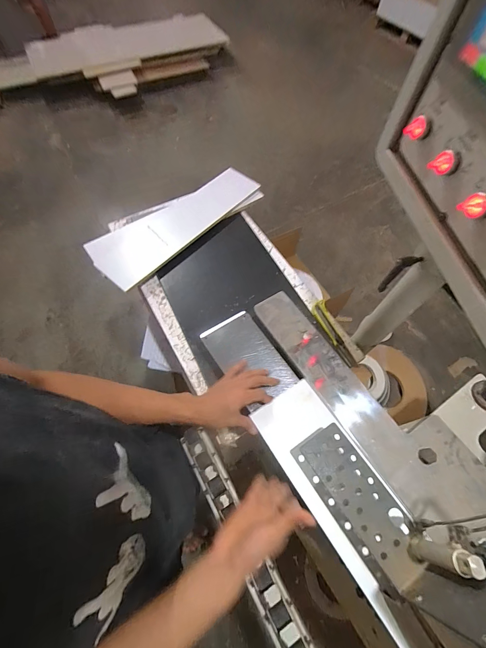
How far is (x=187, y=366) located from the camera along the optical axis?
72.6 centimetres

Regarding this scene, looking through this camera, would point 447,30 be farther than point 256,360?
No

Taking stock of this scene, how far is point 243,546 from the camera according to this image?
394 mm

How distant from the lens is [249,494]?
0.478 meters

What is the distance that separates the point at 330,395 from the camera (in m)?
0.592

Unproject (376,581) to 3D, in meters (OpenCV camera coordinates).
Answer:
(0.206, 0.397, 0.459)

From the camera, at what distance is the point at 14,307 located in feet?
5.561

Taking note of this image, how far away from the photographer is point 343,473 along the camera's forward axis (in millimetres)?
484

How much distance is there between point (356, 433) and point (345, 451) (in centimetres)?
8.0

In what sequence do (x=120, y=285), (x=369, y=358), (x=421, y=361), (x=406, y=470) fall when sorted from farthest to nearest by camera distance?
(x=421, y=361)
(x=369, y=358)
(x=120, y=285)
(x=406, y=470)

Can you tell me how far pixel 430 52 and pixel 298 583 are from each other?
1.549m

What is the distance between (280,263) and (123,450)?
0.669m

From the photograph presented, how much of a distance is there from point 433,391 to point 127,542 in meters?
1.616

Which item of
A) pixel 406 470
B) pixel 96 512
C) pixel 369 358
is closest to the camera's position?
pixel 96 512

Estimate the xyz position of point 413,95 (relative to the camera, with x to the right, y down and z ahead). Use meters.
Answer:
(0.242, -0.324, 0.420)

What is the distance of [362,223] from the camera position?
2.039m

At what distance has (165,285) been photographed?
2.682 feet

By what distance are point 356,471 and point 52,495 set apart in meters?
0.432

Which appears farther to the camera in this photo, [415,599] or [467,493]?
[467,493]

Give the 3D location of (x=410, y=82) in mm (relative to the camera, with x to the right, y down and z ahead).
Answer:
(234, -339, 416)

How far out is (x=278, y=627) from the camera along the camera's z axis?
44.2 centimetres

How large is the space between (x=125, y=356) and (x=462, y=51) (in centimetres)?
162.4
